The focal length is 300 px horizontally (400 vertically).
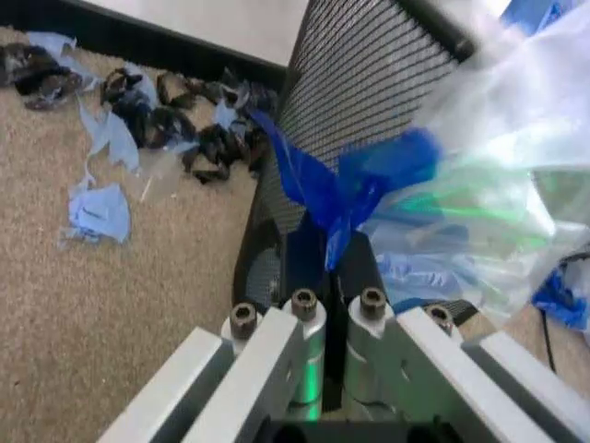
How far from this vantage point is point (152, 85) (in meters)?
0.404

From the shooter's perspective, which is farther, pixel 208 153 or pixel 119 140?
pixel 208 153

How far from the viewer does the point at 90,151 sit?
1.101ft

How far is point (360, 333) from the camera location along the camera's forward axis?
8.3cm

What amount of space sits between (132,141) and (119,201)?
0.173 ft

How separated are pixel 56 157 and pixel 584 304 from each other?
2.906ft

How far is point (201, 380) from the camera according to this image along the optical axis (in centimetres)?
6.8

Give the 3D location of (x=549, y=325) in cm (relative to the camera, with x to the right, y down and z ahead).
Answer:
(50.4, 14.6, 57.7)

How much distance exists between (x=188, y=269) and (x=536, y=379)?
0.311 metres

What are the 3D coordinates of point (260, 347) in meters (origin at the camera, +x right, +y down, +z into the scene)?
(-0.007, 0.022, 0.071)

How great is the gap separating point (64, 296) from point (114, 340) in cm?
5.3

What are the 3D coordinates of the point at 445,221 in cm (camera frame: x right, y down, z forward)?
(6.1, -0.1, 11.8)

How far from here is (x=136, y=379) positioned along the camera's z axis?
0.260 meters

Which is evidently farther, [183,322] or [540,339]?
[540,339]

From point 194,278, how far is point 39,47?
29.5 cm

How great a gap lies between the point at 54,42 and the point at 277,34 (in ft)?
0.989

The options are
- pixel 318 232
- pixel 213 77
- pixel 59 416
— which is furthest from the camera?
pixel 213 77

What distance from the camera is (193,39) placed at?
1.459ft

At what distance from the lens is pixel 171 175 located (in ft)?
1.206

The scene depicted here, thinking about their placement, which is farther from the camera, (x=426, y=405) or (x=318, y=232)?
(x=318, y=232)

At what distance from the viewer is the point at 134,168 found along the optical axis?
34.2cm

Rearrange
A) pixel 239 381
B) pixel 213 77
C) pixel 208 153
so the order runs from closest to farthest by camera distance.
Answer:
pixel 239 381 < pixel 208 153 < pixel 213 77

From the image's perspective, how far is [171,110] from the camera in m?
0.415
